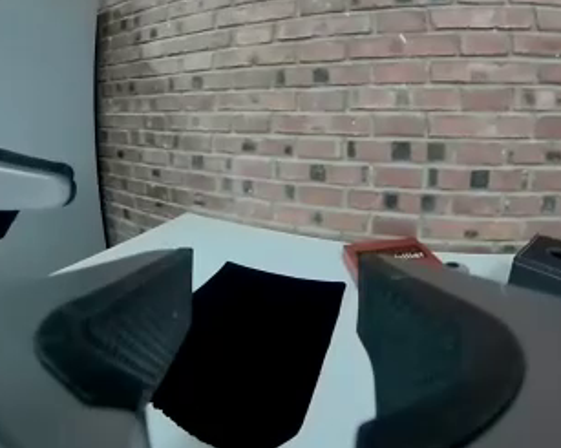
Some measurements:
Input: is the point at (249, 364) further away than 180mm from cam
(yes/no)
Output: Yes
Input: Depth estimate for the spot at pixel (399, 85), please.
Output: 512mm
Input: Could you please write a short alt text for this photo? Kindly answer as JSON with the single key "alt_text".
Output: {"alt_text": "Two dark gripper fingers above a white table with a flat black item, a small red box and a dark object, in front of a brick wall"}
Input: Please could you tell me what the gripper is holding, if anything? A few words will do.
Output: Nothing, it looks empty
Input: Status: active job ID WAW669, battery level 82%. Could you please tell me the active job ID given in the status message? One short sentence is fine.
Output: The active job ID is WAW669.
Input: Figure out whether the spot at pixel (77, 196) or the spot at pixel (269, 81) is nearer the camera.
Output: The spot at pixel (269, 81)
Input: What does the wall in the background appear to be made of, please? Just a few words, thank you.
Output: Brick, or a brick-look covering
